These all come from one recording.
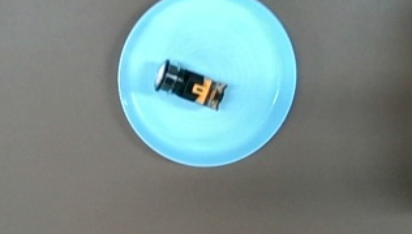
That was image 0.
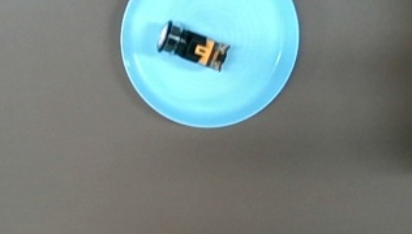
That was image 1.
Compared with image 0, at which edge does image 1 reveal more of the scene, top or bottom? bottom
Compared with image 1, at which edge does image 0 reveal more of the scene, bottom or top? top
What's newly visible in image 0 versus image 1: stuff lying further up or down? up
